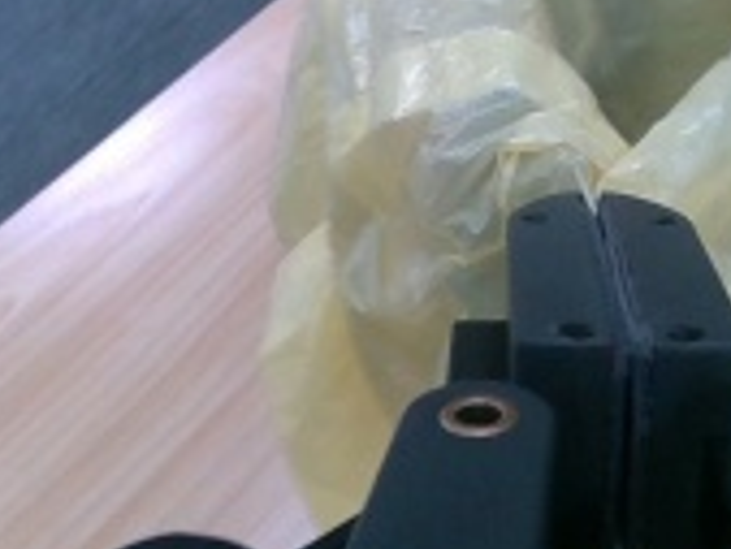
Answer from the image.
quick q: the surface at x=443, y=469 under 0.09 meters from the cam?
yes
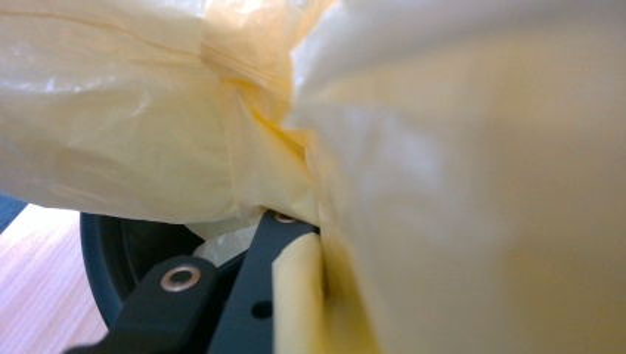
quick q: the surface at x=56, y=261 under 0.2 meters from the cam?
no
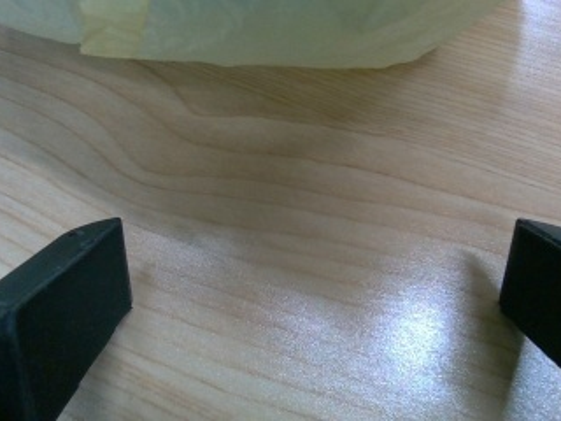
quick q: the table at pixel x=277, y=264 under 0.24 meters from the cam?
yes
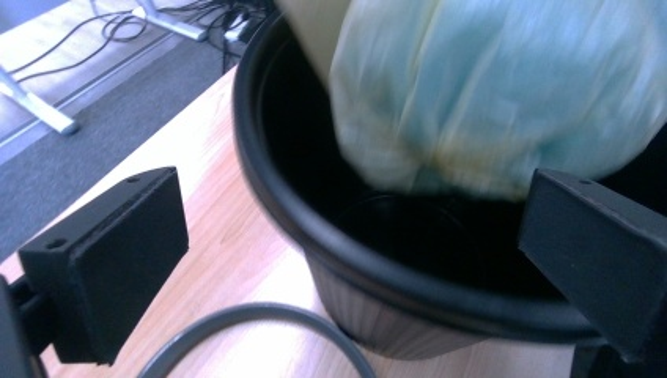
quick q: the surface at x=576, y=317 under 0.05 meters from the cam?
no
